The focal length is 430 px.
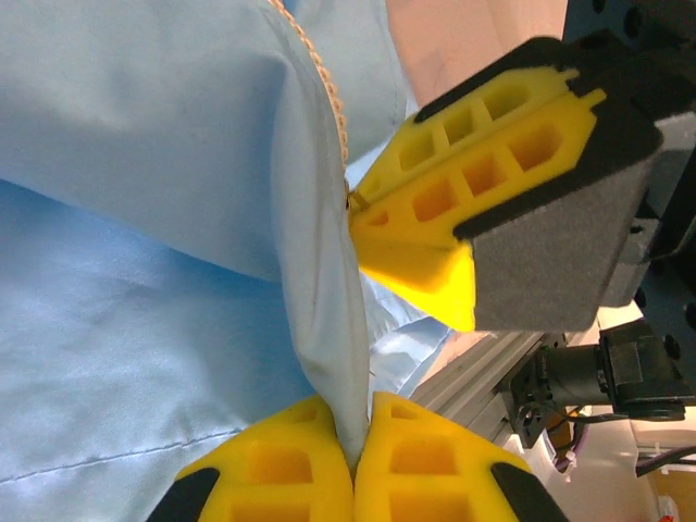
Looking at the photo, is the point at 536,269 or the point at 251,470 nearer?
the point at 251,470

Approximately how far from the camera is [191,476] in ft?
0.204

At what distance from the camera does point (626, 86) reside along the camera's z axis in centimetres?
8.0

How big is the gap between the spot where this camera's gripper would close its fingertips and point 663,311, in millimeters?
85

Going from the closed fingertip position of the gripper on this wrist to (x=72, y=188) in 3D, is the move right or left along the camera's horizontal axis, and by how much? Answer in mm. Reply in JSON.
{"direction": "left", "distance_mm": 65}

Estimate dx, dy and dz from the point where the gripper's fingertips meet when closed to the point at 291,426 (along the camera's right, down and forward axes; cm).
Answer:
(-1.2, -0.5, -1.6)

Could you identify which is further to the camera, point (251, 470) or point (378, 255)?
point (378, 255)

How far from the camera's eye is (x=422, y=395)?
1.038 ft

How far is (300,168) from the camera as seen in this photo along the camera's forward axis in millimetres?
82

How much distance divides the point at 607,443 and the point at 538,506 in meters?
0.678

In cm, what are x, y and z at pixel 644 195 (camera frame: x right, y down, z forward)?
(5.6, -1.2, 8.0)

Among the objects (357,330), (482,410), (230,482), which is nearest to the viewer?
(230,482)

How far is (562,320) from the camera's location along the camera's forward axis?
100mm

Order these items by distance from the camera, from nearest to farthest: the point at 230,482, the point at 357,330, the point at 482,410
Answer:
the point at 230,482
the point at 357,330
the point at 482,410

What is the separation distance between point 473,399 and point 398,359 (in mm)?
130

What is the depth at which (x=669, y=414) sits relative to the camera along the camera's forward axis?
0.370 meters

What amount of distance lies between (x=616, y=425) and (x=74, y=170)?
2.528 ft

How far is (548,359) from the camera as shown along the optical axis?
1.463 feet

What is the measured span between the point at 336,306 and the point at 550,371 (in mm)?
429

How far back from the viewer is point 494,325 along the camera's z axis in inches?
4.01

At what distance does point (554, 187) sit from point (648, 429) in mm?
811

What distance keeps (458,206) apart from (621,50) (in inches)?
2.01

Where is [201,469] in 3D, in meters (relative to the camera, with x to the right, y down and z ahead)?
(-0.022, 0.031, 0.064)

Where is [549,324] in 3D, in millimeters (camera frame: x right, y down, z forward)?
(48, 15, 102)

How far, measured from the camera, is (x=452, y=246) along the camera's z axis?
3.29 inches

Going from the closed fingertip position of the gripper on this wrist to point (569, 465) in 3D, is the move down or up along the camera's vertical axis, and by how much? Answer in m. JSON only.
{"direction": "down", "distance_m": 0.197}
